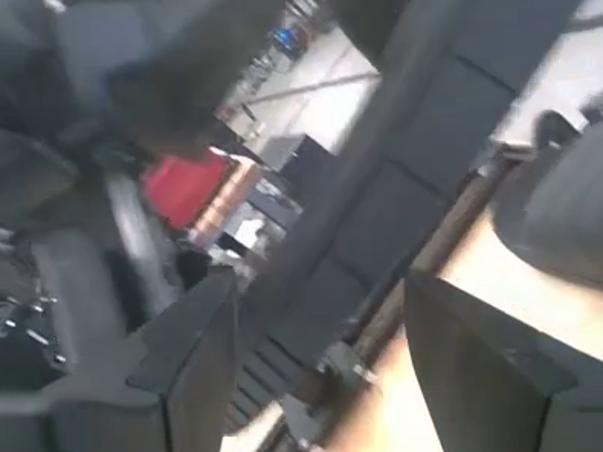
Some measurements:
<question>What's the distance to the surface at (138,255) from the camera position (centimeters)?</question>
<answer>13.5 centimeters</answer>
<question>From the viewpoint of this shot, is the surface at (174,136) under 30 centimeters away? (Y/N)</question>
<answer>Y</answer>
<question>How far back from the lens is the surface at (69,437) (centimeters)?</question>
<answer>3.4 centimeters</answer>
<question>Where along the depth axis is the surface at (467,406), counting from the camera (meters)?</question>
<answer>0.081 meters</answer>
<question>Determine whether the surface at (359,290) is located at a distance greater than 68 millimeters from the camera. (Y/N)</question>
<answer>Y</answer>
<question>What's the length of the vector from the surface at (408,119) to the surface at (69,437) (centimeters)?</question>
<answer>11.5 centimeters</answer>
